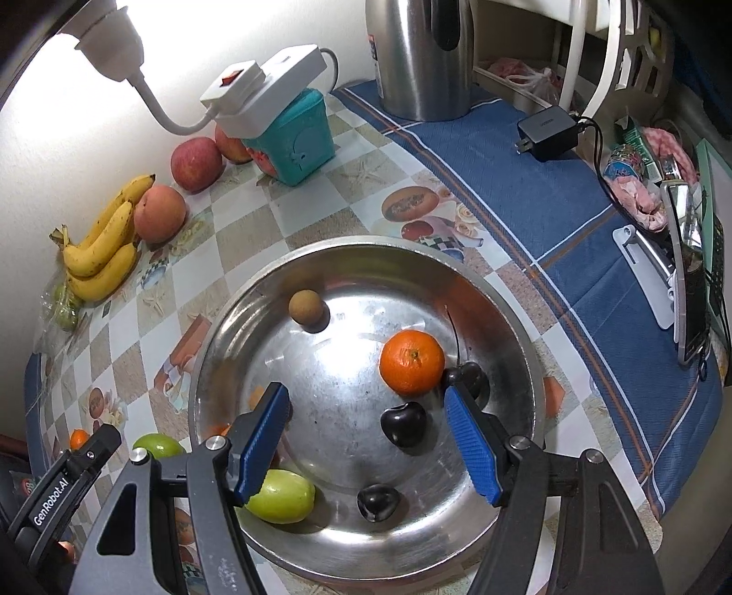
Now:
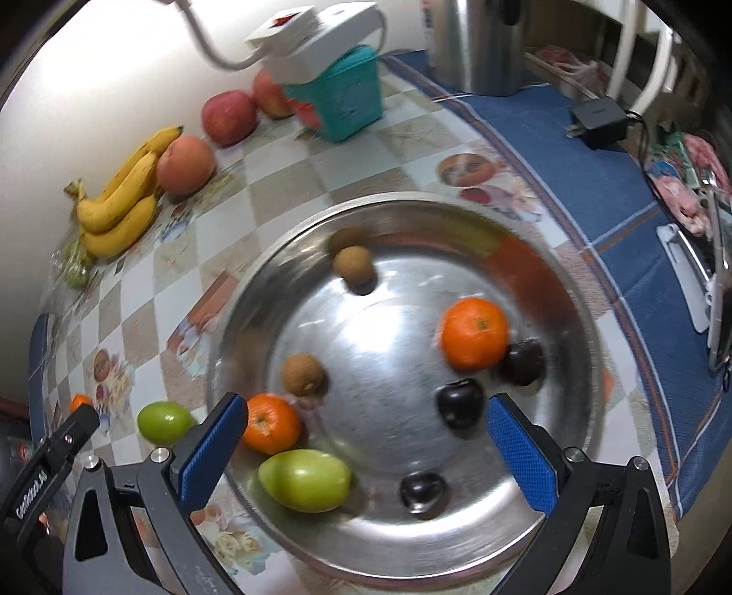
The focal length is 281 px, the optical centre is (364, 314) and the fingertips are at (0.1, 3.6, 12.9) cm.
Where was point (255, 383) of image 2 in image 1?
[230, 416]
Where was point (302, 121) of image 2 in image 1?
[260, 168]
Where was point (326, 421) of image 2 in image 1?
[292, 444]
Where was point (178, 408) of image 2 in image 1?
[167, 439]
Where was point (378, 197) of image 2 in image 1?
[322, 244]
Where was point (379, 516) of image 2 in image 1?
[344, 526]
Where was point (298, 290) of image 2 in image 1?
[261, 331]
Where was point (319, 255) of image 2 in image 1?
[276, 299]
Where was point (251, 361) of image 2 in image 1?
[225, 396]
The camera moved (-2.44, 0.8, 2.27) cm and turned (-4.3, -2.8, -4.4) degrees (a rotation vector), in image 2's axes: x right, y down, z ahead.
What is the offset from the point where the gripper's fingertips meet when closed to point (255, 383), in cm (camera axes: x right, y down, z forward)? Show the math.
Same point in image 1: (230, 416)
Lens distortion: too large to triangulate
Depth by eye ~ 16.9 cm
Right of the camera ~ -7.1 cm
Down from the camera ~ 4.5 cm
From the fingertips = (right, down, depth) - fingertips = (-7.1, 4.5, 16.9) - (0.1, 3.6, 12.9) = (-7.2, 0.9, 4.0) cm
If I closed now, would that point be between the fingertips? no
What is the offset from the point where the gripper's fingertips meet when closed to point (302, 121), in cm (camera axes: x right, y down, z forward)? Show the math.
Same point in image 1: (260, 168)
Lens distortion: too large to triangulate
Depth by eye ~ 23.1 cm
Right of the camera ~ -6.3 cm
Down from the camera ~ -19.6 cm
From the fingertips = (right, down, depth) - fingertips = (-6.3, -19.6, 23.1) - (0.1, 3.6, 12.9) = (-6.4, -23.2, 10.2) cm
If I closed now, would that point be between the fingertips? no
